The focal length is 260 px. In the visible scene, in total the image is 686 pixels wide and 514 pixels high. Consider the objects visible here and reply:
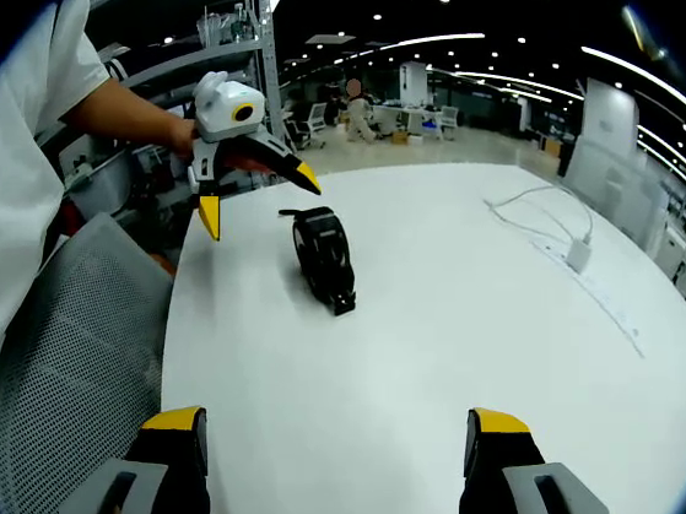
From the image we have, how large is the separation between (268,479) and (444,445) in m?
0.135

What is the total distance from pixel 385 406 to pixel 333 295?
121 mm

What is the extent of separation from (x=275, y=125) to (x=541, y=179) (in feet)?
3.395

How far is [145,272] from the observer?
28.7 centimetres

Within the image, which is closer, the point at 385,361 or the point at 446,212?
the point at 385,361

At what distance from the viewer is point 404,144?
12.084 feet

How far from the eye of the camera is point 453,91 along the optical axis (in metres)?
4.323

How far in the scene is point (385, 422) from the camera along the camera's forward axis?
169 millimetres

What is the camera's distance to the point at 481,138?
420.5 centimetres

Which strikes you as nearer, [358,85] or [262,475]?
[262,475]

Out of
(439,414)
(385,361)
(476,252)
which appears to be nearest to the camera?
(439,414)

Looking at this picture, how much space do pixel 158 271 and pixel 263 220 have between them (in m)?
0.204

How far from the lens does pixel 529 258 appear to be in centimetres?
34.1

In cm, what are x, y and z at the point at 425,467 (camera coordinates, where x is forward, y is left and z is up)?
(13.5, -6.1, -15.0)

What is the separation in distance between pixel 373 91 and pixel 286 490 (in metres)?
5.845

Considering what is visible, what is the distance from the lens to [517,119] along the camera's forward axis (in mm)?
4180

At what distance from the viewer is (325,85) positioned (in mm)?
4509

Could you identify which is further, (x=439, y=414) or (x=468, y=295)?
(x=468, y=295)

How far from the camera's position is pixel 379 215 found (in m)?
0.438

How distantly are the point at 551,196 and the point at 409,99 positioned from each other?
5.093 m

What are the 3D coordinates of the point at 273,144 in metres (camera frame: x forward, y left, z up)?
(0.303, 0.088, 0.146)

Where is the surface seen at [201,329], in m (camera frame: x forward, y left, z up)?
(0.244, 0.153, -0.076)

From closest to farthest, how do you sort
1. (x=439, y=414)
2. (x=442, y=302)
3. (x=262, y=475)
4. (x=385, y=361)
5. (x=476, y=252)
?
(x=262, y=475) < (x=439, y=414) < (x=385, y=361) < (x=442, y=302) < (x=476, y=252)
